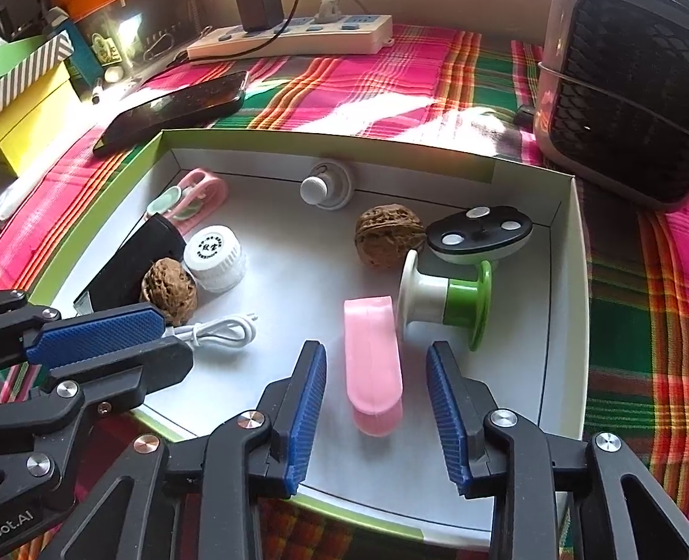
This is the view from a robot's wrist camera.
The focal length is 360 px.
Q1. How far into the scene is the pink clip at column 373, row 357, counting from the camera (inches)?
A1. 4.4in

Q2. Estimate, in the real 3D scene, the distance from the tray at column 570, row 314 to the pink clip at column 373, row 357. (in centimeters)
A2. 7.3cm

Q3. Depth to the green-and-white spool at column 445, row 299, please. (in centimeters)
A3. 11.8cm

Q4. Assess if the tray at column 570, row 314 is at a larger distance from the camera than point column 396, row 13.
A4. Nope

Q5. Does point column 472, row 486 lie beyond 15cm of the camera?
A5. Nope

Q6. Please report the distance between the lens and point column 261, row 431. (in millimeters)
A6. 77mm

